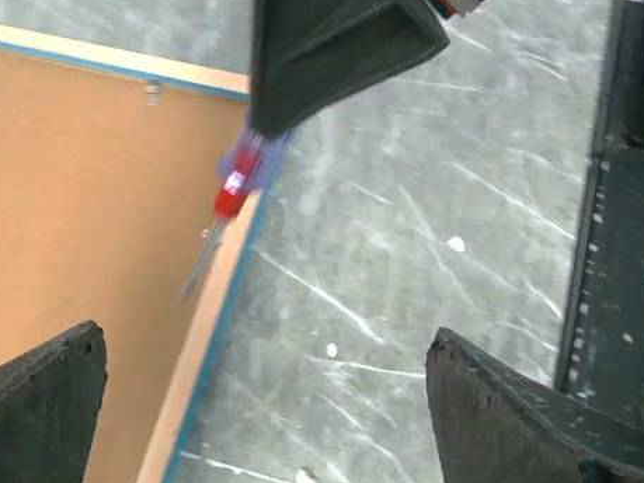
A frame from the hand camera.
Estimate the distance from the camera to the surface at 25,176. I need it in centimetres.
Answer: 42.2 cm.
Please report the distance between the lens and the surface at 481,287. I need it in centimetres.
Answer: 38.8 cm.
In this picture, how far from the camera is the surface at 639,110 (centimetres)?
Answer: 41.5 cm.
the surface at 27,42 vs the surface at 378,61, which is further away
Answer: The surface at 27,42.
How far off is the surface at 25,176 from the surface at 378,61 (centimetres)?
Answer: 31.7 cm.
What's the camera's distance to the surface at 107,229 (centimetres)?
Answer: 40.5 cm.
Give the depth of the surface at 44,34 relative to the camera. I need it in centimetres.
Answer: 47.3 cm.
